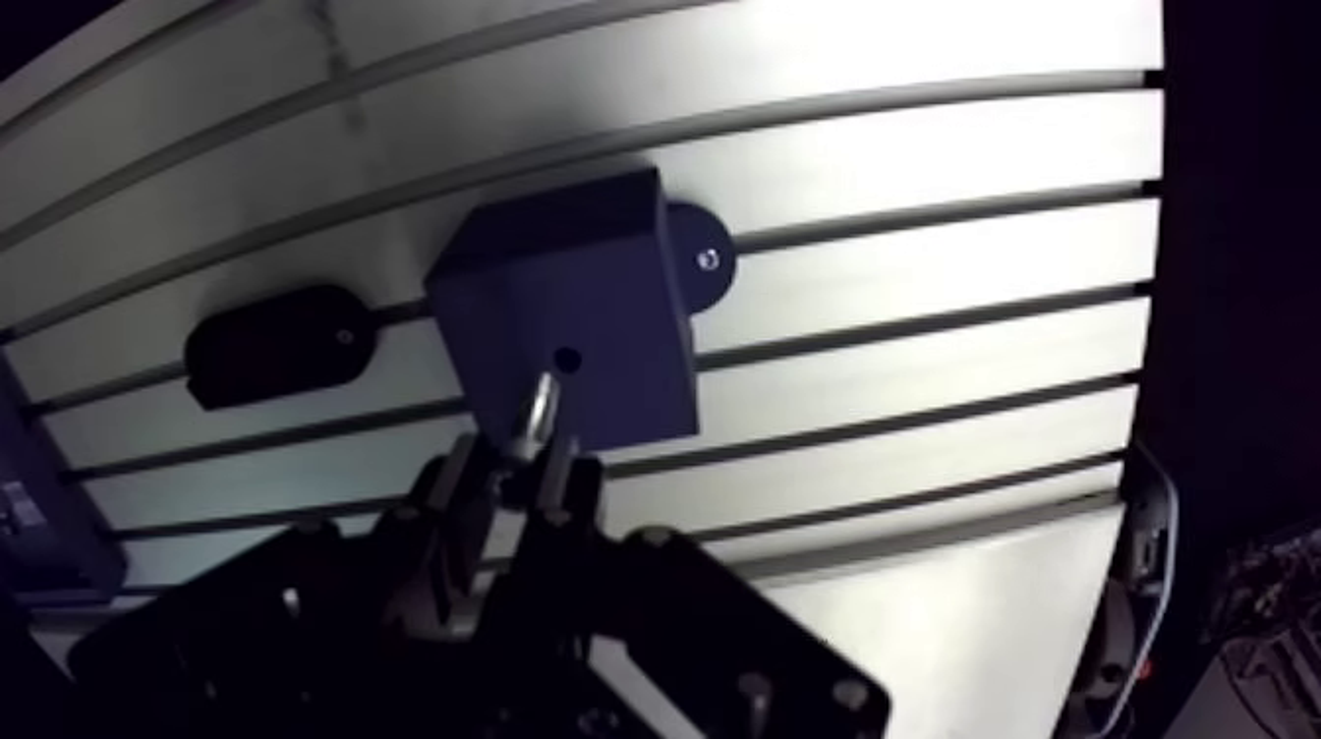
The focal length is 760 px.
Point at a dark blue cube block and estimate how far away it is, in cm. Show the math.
Pixel: (553, 284)
Endpoints: (448, 346), (681, 299)
Span in pixels = sqrt((681 - 448)^2 + (346 - 299)^2) = 238 px
Physical span ≈ 7.6 cm
Depth = focal length * physical span / span in pixels = 760 * 7.6 / 238 = 24.3 cm
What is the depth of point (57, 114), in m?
0.249
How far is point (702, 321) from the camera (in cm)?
31.1
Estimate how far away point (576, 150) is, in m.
0.278
